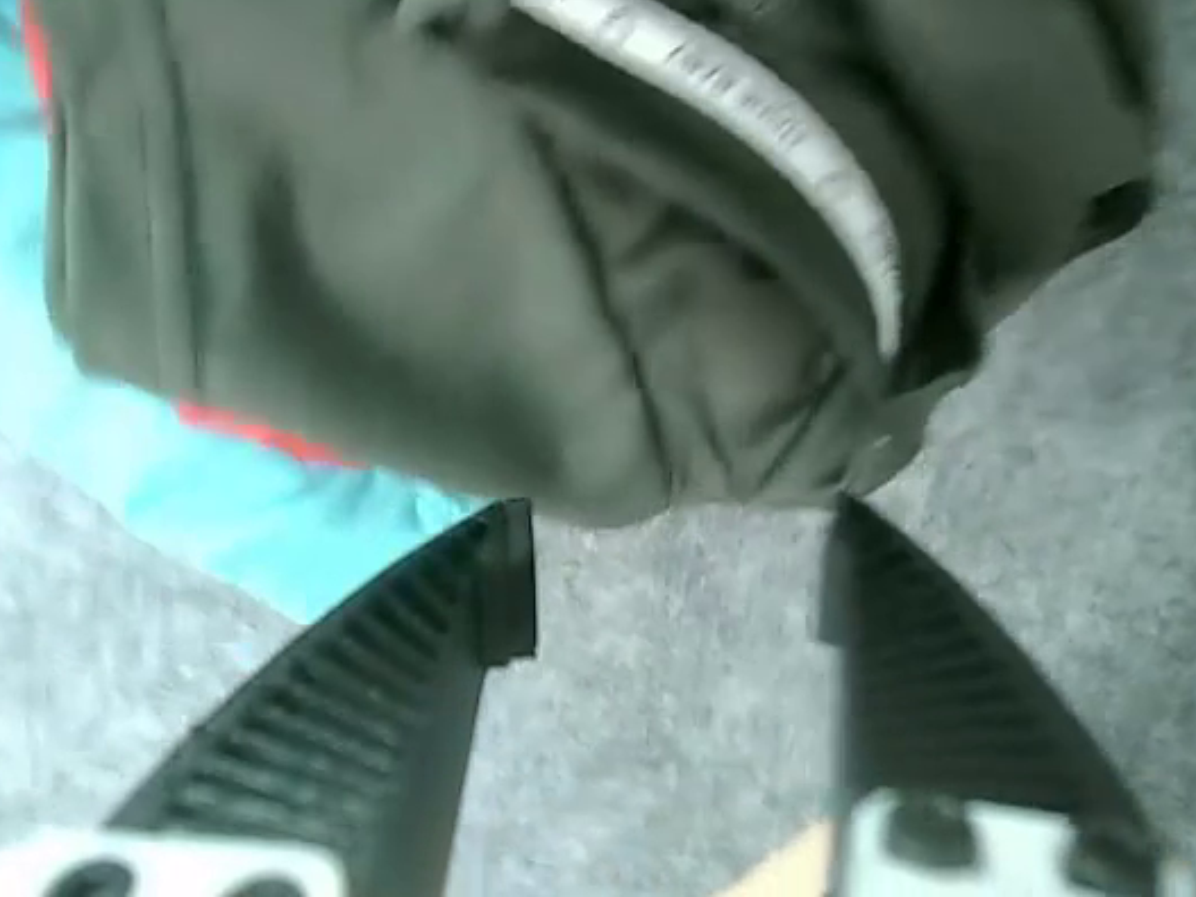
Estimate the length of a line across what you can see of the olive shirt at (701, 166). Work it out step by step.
Real size ≈ 17.0 cm
Edges: (51, 166), (1151, 166)
Size in the image = 1151 − 51 = 1100 px
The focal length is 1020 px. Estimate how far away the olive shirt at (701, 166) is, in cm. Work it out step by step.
Distance from the camera = focal length × real size / size in the image = 1020 × 17.0 / 1100 = 15.8 cm
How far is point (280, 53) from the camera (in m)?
0.16
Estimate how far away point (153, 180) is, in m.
0.15
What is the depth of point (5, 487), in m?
0.27
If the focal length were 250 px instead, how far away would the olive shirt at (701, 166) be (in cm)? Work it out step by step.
Distance from the camera = focal length × real size / size in the image = 250 × 17.0 / 1100 = 3.9 cm
